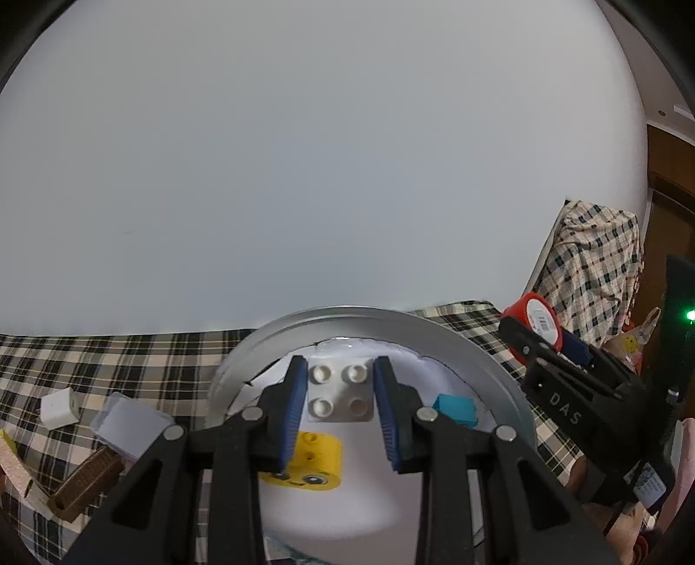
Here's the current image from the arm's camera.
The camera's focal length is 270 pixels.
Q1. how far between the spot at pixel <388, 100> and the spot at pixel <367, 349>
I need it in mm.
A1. around 311 mm

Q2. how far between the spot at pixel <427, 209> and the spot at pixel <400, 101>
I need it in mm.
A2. around 160 mm

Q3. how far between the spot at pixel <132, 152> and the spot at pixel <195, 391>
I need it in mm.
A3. around 271 mm

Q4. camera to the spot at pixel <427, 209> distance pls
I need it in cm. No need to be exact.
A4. around 36 cm

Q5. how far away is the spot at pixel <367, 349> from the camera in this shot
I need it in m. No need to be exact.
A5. around 0.32 m

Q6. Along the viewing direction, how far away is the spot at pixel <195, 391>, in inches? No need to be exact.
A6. around 9 in

